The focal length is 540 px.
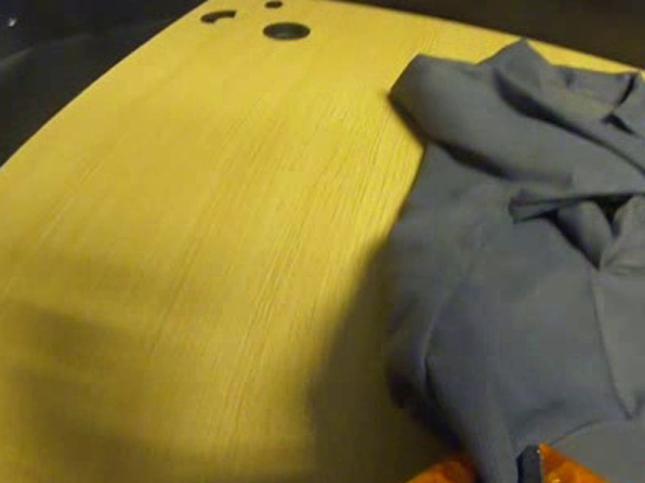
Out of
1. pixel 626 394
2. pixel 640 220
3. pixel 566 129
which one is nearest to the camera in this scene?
pixel 626 394

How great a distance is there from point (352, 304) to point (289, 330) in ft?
0.130

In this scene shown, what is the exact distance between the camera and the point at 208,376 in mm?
259

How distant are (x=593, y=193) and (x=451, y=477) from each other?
0.259 m

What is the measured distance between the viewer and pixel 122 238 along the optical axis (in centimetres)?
33.1

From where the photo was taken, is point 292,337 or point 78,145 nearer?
point 292,337

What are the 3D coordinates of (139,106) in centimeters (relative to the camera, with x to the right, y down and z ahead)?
(-17.6, -13.2, 45.4)

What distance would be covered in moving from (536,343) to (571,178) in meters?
0.139

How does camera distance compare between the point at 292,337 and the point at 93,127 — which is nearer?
the point at 292,337

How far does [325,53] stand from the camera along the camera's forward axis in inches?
21.15

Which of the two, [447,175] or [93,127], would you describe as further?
[93,127]

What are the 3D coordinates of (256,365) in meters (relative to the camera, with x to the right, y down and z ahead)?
(-0.037, 0.070, 0.265)

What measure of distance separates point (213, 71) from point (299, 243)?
27.6 centimetres

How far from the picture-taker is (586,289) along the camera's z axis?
28.6 centimetres

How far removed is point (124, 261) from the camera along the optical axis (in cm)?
31.7

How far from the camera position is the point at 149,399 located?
0.815ft

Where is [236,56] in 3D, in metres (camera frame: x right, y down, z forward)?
(-0.103, -0.214, 0.528)

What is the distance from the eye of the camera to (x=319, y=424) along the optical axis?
239mm

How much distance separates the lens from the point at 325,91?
18.75 inches

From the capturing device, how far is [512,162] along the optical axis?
335 mm

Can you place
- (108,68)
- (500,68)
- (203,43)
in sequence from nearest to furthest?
1. (500,68)
2. (203,43)
3. (108,68)

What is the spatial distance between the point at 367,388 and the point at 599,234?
187mm

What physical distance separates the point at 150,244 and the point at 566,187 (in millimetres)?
272
